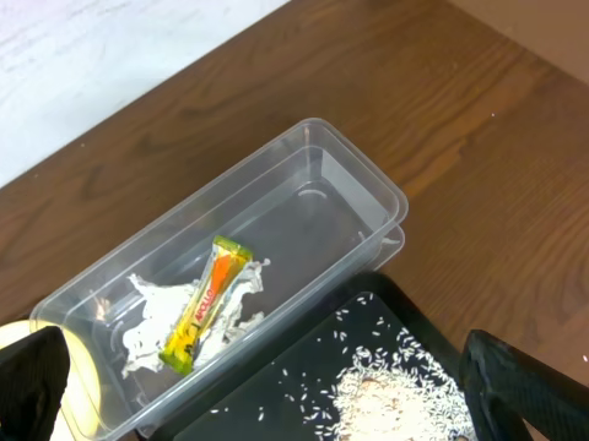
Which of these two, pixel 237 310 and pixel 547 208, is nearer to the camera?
pixel 237 310

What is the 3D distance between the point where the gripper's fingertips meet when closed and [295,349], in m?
0.31

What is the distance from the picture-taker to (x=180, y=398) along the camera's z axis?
0.36 metres

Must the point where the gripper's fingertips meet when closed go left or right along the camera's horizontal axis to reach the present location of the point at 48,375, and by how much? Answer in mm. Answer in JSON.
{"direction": "left", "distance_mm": 45}

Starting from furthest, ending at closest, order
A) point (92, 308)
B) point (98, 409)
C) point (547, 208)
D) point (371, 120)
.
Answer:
point (371, 120)
point (547, 208)
point (92, 308)
point (98, 409)

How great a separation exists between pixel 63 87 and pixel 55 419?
0.49 m

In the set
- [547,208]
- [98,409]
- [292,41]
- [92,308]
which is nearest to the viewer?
[98,409]

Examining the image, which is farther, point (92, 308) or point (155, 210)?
point (155, 210)

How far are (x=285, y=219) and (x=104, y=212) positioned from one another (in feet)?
0.74

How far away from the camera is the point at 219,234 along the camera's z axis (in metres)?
0.43

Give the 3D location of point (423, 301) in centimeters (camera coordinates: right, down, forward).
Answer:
(12.7, 8.1, 40.5)

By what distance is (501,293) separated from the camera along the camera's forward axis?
40.5cm

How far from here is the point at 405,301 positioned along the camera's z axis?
1.288 ft

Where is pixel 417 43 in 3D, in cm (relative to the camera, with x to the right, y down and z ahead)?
(16.5, -24.0, 55.2)

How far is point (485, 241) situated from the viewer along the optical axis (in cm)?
42.9

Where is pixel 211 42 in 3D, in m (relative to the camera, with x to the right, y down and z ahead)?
(-0.121, -0.259, 0.568)

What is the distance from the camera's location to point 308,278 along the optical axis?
1.364ft

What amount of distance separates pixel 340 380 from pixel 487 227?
0.22 m

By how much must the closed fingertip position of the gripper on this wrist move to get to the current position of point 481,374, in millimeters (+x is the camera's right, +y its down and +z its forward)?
(49, -1, -5)

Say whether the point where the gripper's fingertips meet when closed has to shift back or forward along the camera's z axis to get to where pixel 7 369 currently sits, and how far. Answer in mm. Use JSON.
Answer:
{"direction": "back", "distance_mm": 25}

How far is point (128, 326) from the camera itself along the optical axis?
0.40m

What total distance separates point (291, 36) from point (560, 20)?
33.6cm

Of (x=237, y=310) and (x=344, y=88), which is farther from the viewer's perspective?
(x=344, y=88)

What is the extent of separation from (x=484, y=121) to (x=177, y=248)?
38.4 centimetres

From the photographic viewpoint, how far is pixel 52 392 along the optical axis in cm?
8.5

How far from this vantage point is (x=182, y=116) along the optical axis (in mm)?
530

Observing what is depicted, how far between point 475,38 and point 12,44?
0.56 meters
